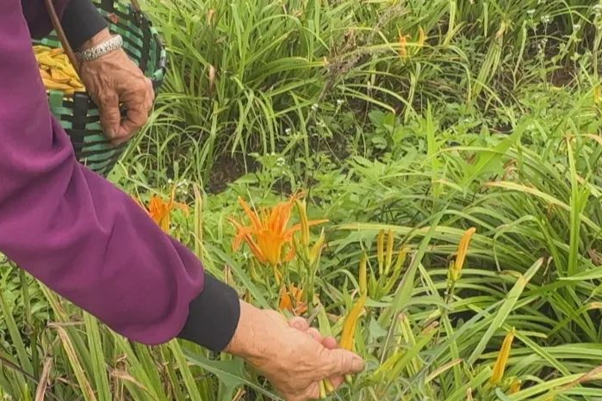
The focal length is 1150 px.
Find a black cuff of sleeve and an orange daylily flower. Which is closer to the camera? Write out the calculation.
Black cuff of sleeve: pixel (213, 316), depth ≈ 138.8 cm
Orange daylily flower: pixel (269, 232), depth ≈ 156.8 cm
Comparison: 138.8 < 156.8
Closer to the camera: black cuff of sleeve
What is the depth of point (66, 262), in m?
1.27
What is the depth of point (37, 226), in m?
1.24
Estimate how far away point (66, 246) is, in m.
1.25
